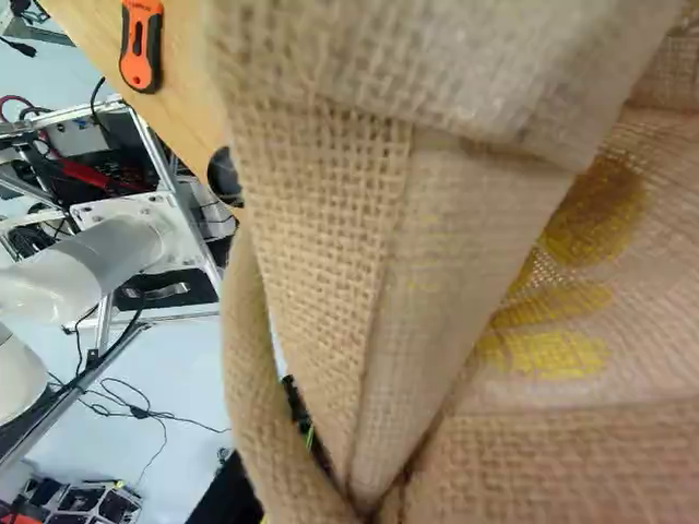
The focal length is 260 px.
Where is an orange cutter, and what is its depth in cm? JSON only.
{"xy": [142, 45], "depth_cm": 30.7}
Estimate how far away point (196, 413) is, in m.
1.87
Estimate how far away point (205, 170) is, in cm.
39.7
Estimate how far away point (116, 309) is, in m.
0.72
